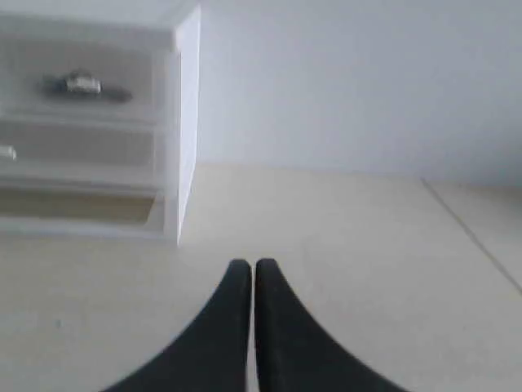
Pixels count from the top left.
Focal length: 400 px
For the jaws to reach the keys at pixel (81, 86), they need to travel 17.0 cm to the left, 1.9 cm up and 30.4 cm forward.
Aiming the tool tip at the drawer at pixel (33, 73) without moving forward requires 21.2 cm to the left and 3.1 cm up.
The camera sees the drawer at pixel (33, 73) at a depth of 38.6 cm.
